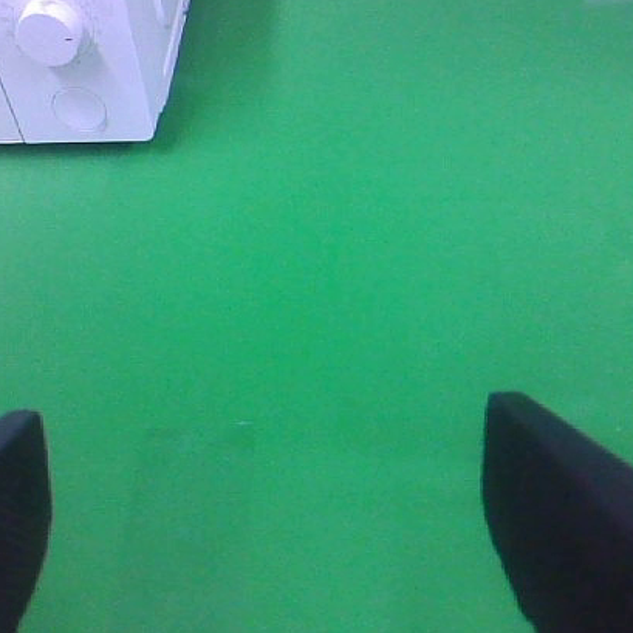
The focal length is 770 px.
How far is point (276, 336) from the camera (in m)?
0.432
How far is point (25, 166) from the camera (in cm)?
54.0
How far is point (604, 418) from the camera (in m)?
0.388
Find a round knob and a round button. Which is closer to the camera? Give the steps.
Round knob: at (48, 25), depth ≈ 44.7 cm
Round button: at (76, 106), depth ≈ 50.7 cm
Compare the depths: 44.7 < 50.7
Closer: round knob
